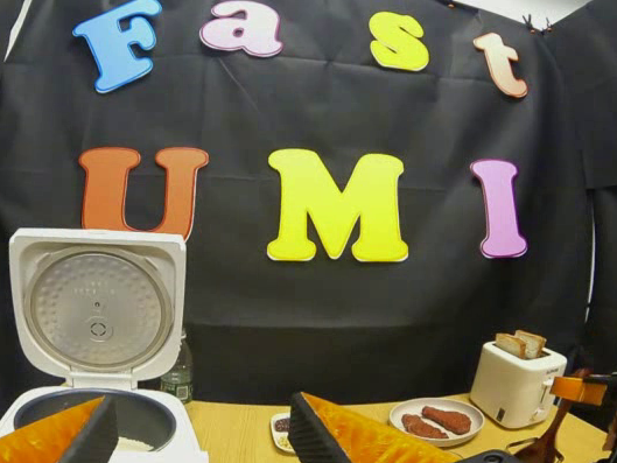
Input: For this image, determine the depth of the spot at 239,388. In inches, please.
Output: I'd say 30.3 inches.
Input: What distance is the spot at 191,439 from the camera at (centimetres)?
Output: Roughly 32.3 centimetres.
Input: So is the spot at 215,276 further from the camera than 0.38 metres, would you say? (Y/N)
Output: Y
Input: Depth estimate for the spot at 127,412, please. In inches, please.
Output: Roughly 15.2 inches.
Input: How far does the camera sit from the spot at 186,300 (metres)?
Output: It's roughly 0.767 metres from the lens.
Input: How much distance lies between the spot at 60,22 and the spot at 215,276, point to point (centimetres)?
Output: Roughly 93.7 centimetres in a straight line.
